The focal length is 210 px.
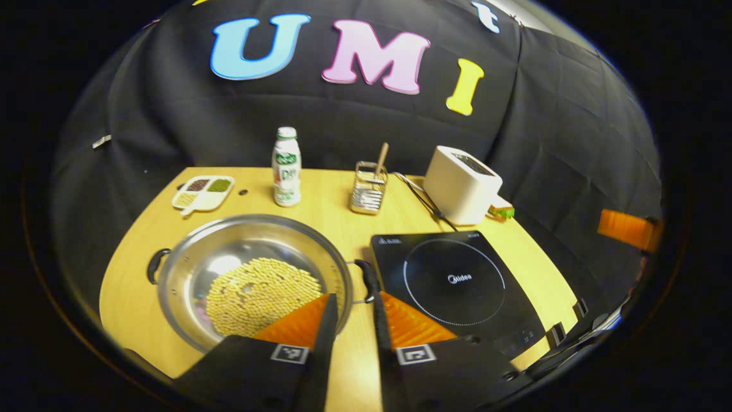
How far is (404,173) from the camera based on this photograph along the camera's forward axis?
32.95 inches

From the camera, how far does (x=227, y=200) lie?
438 mm

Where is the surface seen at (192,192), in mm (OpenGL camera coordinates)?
(-456, 39, -393)

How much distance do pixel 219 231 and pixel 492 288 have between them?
0.473 meters

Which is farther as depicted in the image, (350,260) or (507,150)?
(507,150)

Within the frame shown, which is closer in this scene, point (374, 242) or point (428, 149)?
point (374, 242)

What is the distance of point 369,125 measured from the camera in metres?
0.689

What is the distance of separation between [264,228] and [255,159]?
0.458m

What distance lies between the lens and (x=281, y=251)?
322mm

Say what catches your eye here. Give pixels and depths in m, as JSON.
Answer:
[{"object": "cooktop", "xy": [456, 281], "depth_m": 0.287}, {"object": "bottle", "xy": [286, 167], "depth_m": 0.407}, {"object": "pot", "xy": [252, 278], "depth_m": 0.274}, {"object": "table", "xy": [341, 217], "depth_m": 0.471}]

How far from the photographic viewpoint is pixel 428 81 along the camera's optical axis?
60.5cm

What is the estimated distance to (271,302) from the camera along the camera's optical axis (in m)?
0.249

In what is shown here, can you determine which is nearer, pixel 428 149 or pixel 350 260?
pixel 350 260

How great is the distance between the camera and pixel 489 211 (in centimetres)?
55.0

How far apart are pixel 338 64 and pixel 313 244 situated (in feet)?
2.050

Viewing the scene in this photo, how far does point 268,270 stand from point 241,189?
0.319m

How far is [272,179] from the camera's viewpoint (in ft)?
1.864

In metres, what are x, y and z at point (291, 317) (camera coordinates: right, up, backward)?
(-0.043, -0.075, -0.098)
